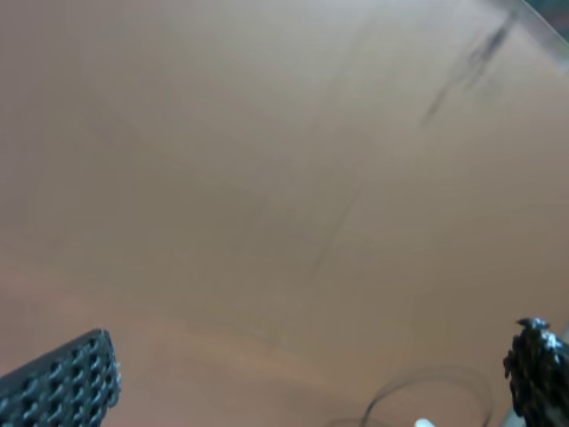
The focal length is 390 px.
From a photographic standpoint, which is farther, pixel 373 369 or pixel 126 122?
pixel 373 369

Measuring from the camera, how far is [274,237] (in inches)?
26.18

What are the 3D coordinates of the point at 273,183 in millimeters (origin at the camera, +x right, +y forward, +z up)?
(-18, 642, 50)

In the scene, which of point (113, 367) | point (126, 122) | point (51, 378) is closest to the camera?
point (51, 378)

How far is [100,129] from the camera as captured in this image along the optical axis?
0.555 metres

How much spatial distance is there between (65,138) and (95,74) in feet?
0.320

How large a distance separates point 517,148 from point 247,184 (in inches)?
21.85

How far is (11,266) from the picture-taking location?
0.554 metres

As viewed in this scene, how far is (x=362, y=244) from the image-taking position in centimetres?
71.6

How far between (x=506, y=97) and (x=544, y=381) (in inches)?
31.03

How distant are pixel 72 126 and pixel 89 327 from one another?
0.902ft

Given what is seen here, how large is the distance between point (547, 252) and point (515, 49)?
457mm

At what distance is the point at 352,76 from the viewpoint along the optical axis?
24.94 inches

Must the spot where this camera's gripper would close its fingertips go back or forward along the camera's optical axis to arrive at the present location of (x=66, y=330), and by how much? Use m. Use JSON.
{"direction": "forward", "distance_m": 0.390}

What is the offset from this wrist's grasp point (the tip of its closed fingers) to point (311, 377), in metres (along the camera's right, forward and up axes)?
(0.044, 0.583, -0.257)

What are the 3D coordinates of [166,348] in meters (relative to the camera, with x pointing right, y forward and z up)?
(-0.167, 0.553, -0.191)

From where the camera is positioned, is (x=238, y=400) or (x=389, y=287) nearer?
(x=238, y=400)

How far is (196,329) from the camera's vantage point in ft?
2.113

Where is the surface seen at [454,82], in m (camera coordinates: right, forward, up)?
(0.310, 0.686, 0.239)

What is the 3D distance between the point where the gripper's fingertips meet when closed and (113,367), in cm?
4.6

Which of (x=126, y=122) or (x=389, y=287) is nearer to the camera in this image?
(x=126, y=122)

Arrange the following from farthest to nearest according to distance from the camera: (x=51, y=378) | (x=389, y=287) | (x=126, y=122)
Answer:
(x=389, y=287)
(x=126, y=122)
(x=51, y=378)

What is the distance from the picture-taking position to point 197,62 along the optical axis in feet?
1.865

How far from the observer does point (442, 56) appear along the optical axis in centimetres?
66.7

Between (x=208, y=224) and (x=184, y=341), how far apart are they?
0.182 meters

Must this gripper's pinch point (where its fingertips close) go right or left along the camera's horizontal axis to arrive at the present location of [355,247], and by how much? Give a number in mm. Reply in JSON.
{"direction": "right", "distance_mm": 128}

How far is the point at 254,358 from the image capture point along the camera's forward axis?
64.5 cm
